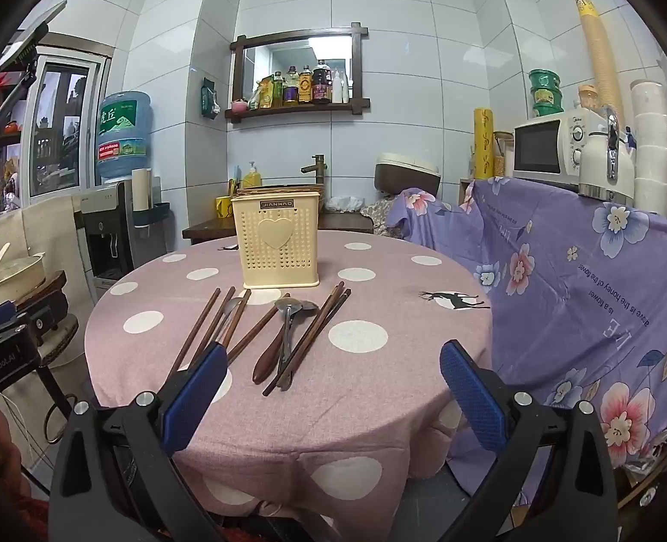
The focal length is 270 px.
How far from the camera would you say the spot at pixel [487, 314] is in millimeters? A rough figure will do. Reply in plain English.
Its depth is about 337 millimetres.
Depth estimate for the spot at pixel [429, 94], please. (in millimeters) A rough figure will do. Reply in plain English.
Somewhere near 1094 millimetres.
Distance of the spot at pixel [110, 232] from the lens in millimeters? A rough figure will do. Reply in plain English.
Roughly 784 millimetres.
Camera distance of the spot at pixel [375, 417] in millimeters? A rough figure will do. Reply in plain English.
The camera is 193 millimetres from the spot at pixel [375, 417].
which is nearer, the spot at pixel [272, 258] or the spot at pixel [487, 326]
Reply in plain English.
The spot at pixel [487, 326] is closer.
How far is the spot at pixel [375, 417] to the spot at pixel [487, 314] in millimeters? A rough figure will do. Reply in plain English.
245 millimetres
